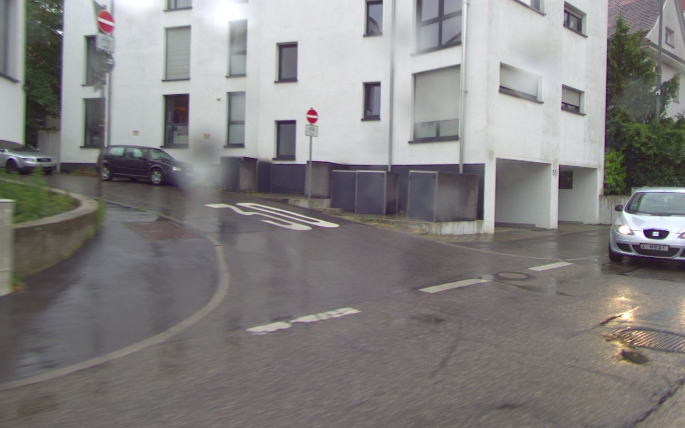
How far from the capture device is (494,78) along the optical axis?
1404cm

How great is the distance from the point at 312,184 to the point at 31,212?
29.8 ft

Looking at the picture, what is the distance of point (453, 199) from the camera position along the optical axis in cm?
1288

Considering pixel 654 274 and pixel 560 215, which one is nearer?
pixel 654 274

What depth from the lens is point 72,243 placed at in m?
6.93

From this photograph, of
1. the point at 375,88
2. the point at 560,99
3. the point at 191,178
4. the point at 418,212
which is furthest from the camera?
the point at 375,88

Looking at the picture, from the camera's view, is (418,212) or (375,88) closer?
(418,212)

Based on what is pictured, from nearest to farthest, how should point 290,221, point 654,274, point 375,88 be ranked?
point 654,274 < point 290,221 < point 375,88

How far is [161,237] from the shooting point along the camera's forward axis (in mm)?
8237

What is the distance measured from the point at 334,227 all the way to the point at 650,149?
15578 mm

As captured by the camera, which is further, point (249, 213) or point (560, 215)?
point (560, 215)

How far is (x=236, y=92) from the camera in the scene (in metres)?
19.9

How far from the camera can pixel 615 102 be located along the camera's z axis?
72.7ft

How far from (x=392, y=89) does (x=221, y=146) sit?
770 cm

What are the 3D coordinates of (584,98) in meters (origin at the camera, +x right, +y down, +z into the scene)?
(9.03, -4.16, 18.34)

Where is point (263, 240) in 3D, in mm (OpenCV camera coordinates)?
(-1494, 489, 9290)

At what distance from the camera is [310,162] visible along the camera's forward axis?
14997mm

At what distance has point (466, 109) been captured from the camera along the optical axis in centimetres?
1432

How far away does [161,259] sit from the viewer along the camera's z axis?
23.9ft

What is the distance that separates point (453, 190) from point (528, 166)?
5.87 m

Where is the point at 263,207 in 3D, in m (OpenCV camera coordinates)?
(-2.23, -0.18, 13.70)

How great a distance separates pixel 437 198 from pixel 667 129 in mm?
13215

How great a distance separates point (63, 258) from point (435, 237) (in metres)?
7.87
